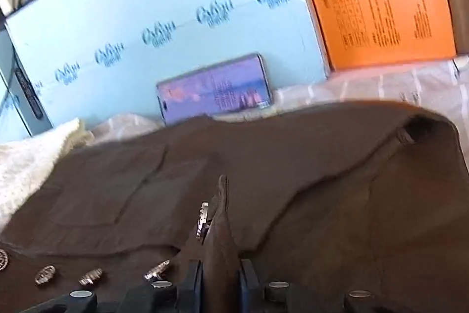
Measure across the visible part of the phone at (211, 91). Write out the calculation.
Physical span ~ 16.5 cm
Opposite edges: (159, 104), (266, 78)
Apparent span = sqrt((266 - 159)**2 + (104 - 78)**2) = 110 px
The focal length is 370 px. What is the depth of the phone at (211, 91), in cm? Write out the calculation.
Depth = focal length * physical span / apparent span = 370 * 16.5 / 110 = 55.5 cm
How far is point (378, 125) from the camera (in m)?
0.265
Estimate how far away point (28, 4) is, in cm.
51.6
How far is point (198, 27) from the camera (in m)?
0.500
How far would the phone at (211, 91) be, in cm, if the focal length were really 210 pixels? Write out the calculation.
Depth = focal length * physical span / apparent span = 210 * 16.5 / 110 = 31.5 cm
